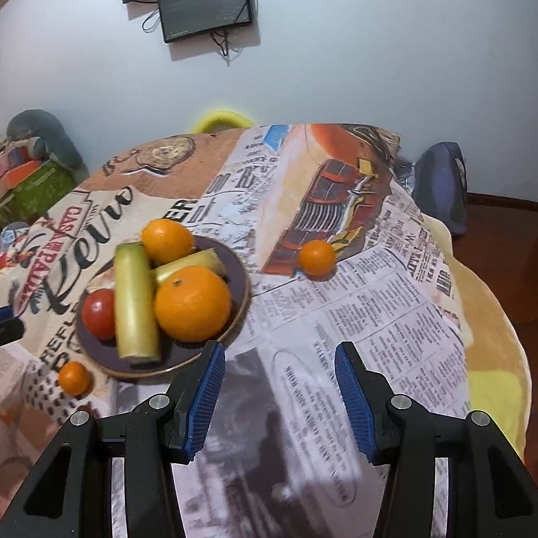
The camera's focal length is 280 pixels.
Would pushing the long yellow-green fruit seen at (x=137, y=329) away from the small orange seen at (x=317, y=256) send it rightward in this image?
No
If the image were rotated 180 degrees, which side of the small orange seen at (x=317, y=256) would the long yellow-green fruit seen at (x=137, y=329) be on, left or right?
Right
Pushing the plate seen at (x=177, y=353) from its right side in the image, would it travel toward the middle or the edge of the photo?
The edge
